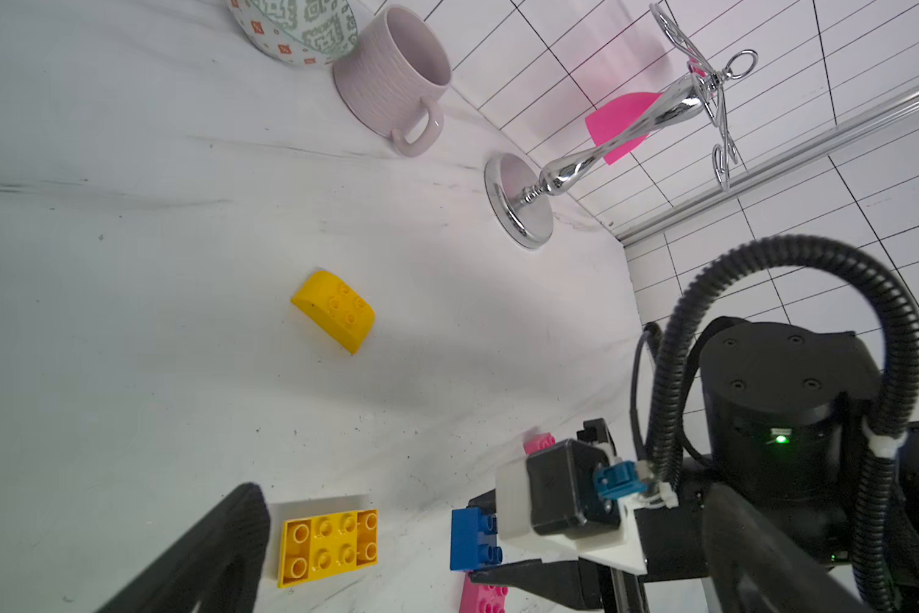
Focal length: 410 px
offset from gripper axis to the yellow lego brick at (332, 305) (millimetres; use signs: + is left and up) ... (120, -75)
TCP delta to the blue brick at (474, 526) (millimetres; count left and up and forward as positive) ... (9, -163, 102)
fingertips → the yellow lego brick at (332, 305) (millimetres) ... 252
